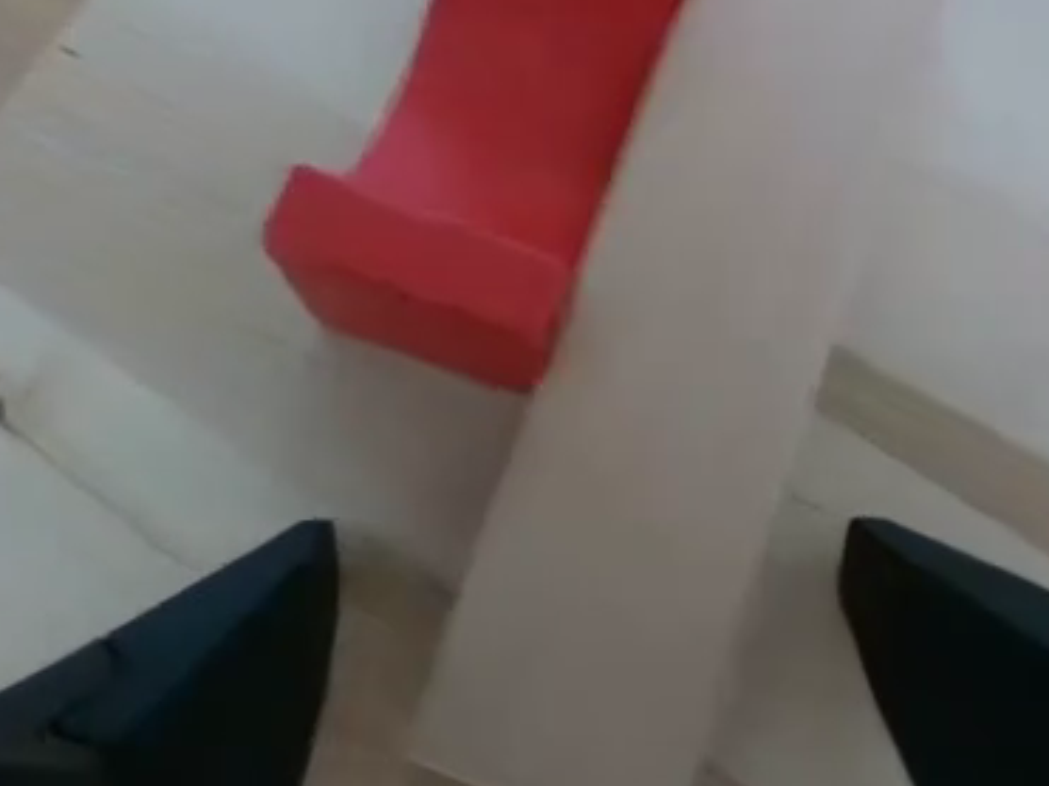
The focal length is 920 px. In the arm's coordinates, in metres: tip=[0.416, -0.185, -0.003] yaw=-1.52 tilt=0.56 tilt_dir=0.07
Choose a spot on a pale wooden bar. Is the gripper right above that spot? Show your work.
Pale wooden bar: pixel (682, 425)
Where the gripper would land: (591, 565)
Error right in the picture ≈ 0.010 m
Error up in the picture ≈ 0.015 m
Picture right, in the arm's axes = (cos(yaw), sin(yaw)) = (cos(-1.52), sin(-1.52)) = (0.051, -0.999)
Picture up, in the arm's axes = (-sin(yaw), cos(yaw)) = (0.999, 0.051)
Move = error right · picture right + error up · picture up = 0.010 · (0.051, -0.999) + 0.015 · (0.999, 0.051) = (0.015, -0.009) m
New position = tip + move = (0.416, -0.185) + (0.015, -0.009) = (0.431, -0.194) m
Length of the move = √(0.015² + (-0.009)²) = 0.017 m
Lined up (within 0.02 m)? 0.017 < 0.02, so yes
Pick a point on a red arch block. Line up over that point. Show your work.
Red arch block: pixel (513, 128)
Where the gripper would land: (591, 565)
Error right in the picture ≈ -0.009 m
Error up in the picture ≈ 0.048 m
Picture right, in the arm's axes = (cos(yaw), sin(yaw)) = (cos(-1.52), sin(-1.52)) = (0.051, -0.999)
Picture up, in the arm's axes = (-sin(yaw), cos(yaw)) = (0.999, 0.051)
Move = error right · picture right + error up · picture up = -0.009 · (0.051, -0.999) + 0.048 · (0.999, 0.051) = (0.047, 0.011) m
New position = tip + move = (0.416, -0.185) + (0.047, 0.011) = (0.463, -0.174) m
Length of the move = √(0.047² + 0.011²) = 0.048 m
Lined up before moving (within 0.02 m)? 0.048 ≥ 0.02, so no
